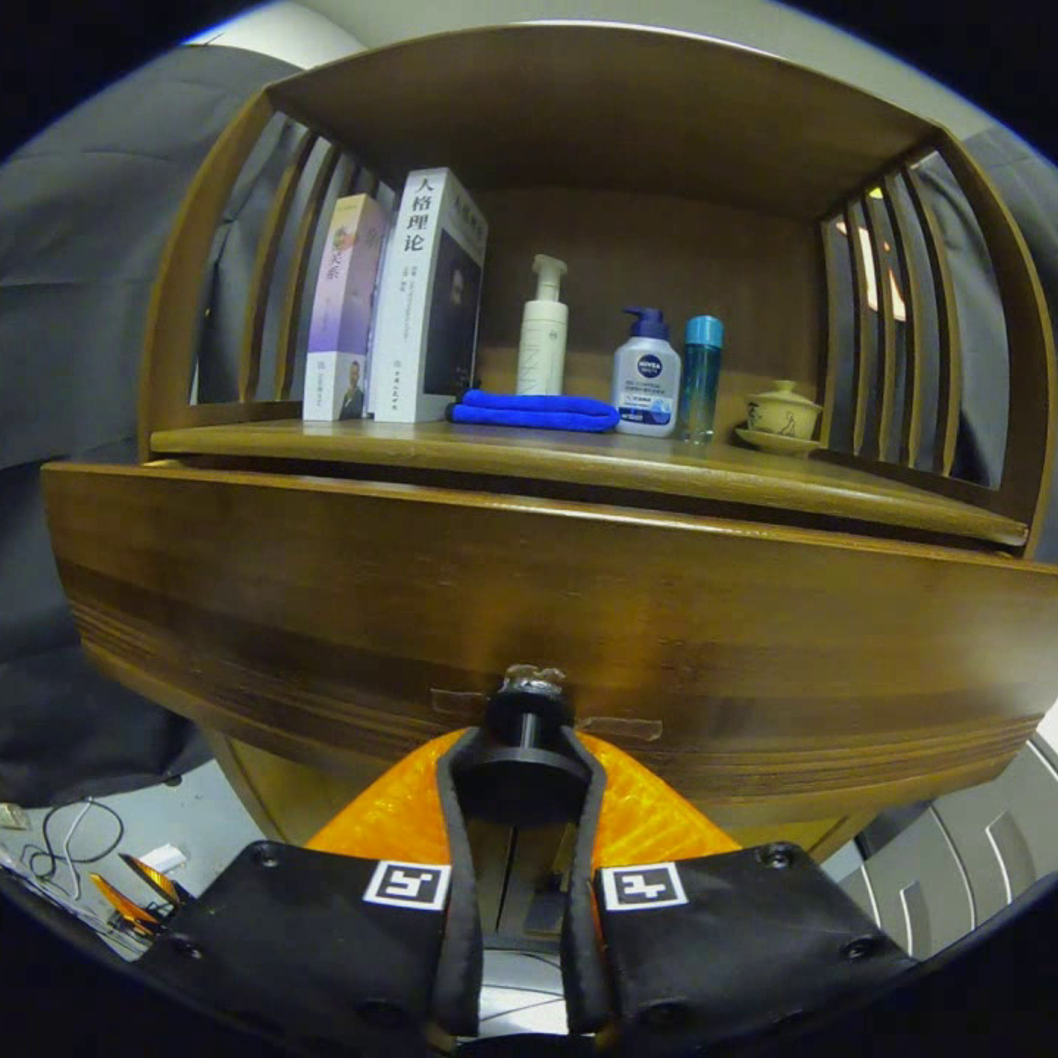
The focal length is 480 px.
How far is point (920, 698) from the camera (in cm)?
13.5
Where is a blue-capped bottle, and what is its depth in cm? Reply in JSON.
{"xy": [647, 365], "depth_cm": 42.8}
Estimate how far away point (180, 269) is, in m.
0.210
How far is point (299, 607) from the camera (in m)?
0.149
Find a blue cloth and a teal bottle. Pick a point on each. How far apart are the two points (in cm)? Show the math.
Blue cloth: pixel (497, 409), depth ≈ 38.7 cm
Teal bottle: pixel (706, 328), depth ≈ 42.6 cm
Difference across the image ≈ 24.3 cm
Depth difference = 42.6 - 38.7 = 3.9 cm
Total distance = √(difference across the image² + depth difference²) = √(24.3² + 3.9²) = 24.6 cm
